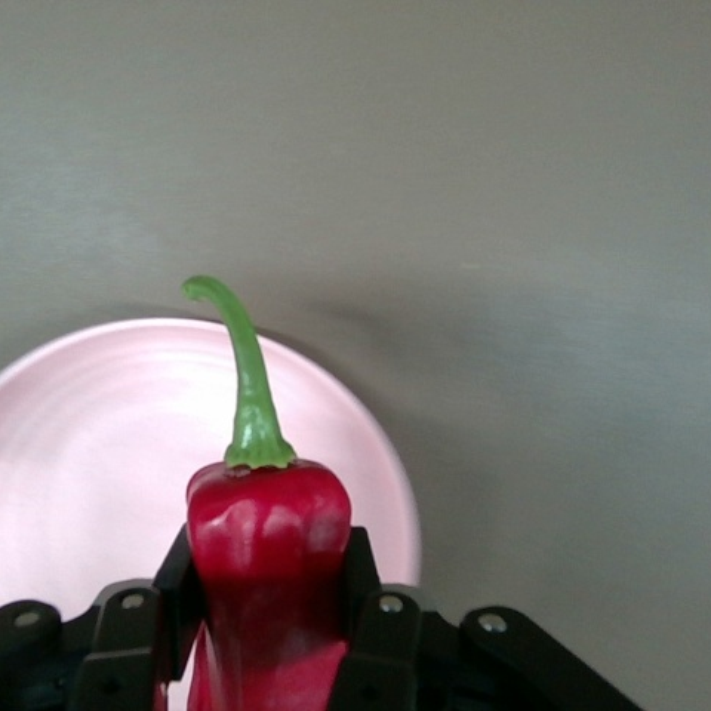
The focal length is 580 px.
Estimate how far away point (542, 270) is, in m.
0.25
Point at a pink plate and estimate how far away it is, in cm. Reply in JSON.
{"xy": [59, 473], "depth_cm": 24.1}
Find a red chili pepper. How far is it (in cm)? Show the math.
Position in the image: (267, 510)
Edges: (188, 494), (346, 493)
Size in the image = √((346 − 188)² + (494 − 493)²) = 158 px
Real size ≈ 3.7 cm
Distance from the camera = focal length × real size ÷ size in the image = 580 × 3.7 ÷ 158 = 13.6 cm
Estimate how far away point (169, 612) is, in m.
0.12
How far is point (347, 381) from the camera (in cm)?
25.0
